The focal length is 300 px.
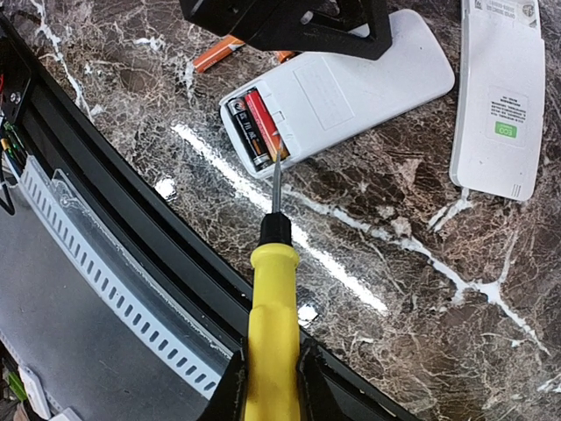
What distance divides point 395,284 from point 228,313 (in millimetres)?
119

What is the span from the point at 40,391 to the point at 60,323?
0.765 ft

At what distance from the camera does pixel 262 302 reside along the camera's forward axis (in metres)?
0.097

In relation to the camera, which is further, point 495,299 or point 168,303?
point 168,303

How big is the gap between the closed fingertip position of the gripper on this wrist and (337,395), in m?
0.152

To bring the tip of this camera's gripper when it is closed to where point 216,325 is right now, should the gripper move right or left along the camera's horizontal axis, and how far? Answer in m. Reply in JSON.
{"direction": "left", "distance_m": 0.043}

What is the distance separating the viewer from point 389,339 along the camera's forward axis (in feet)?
0.605

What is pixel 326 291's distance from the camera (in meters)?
0.189

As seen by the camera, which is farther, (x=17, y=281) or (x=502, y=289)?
(x=17, y=281)

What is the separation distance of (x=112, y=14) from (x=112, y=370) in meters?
0.349

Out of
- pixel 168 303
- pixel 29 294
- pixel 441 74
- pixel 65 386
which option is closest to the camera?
pixel 441 74

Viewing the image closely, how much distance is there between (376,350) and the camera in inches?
7.41

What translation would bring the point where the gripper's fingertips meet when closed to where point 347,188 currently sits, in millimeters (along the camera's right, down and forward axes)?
(44, -65, 80)

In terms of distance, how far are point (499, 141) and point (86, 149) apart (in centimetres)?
29.6

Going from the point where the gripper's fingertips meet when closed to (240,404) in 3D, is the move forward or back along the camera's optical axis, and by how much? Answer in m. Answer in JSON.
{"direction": "back", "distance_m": 0.031}

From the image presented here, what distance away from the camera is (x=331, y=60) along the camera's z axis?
14.5 cm

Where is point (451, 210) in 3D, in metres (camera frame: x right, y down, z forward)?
(0.109, 0.000, 0.159)

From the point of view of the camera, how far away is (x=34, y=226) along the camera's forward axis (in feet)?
0.840

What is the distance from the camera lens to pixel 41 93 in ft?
0.741

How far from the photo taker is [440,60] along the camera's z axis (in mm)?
131

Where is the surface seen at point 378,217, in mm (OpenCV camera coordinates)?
(63, 4, 172)

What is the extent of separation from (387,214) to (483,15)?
13.7 centimetres

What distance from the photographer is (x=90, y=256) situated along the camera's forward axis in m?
0.236

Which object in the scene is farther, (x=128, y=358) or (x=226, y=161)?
(x=128, y=358)

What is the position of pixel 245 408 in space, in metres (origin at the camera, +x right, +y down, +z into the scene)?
(-0.006, 0.047, 0.061)

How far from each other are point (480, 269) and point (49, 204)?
367 millimetres

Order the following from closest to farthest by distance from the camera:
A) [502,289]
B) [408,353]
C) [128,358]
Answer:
[502,289]
[408,353]
[128,358]
